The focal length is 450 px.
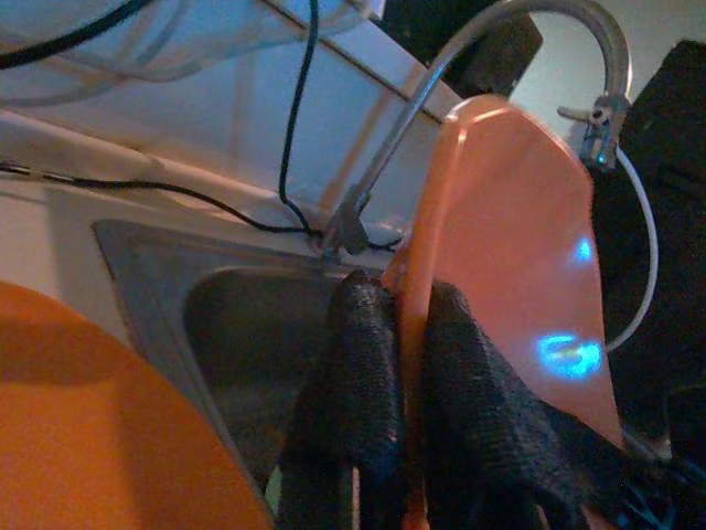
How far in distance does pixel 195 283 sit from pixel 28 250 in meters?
0.109

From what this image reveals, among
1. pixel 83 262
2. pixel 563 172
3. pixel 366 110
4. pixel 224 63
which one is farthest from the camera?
pixel 366 110

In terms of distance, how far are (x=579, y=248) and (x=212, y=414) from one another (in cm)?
20.3

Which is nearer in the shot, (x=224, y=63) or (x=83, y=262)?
(x=83, y=262)

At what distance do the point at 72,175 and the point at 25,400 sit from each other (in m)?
0.230

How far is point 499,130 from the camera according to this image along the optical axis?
0.122 metres

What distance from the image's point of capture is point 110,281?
11.35 inches

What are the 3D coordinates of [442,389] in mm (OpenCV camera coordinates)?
(13, 18, 66)

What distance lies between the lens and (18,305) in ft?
0.718

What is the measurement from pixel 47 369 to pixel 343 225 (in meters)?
0.323

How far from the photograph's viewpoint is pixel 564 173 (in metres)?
0.160

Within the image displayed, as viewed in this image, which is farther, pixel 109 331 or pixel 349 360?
pixel 109 331

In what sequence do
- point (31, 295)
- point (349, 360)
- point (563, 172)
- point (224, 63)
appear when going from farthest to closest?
point (224, 63)
point (31, 295)
point (563, 172)
point (349, 360)

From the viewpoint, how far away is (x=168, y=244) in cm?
35.8

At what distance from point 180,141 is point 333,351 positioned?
0.401 meters

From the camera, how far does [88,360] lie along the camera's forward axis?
221 millimetres

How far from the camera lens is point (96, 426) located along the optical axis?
0.195 metres

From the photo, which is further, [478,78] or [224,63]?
[478,78]

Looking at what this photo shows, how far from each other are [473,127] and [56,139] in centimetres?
35.3

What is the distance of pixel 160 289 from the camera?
31.1cm

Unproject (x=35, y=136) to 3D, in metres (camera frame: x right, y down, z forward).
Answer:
(-0.238, -0.098, 0.331)

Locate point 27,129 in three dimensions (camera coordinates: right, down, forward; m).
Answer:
(-0.240, -0.101, 0.326)

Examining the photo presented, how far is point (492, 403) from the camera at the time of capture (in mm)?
60
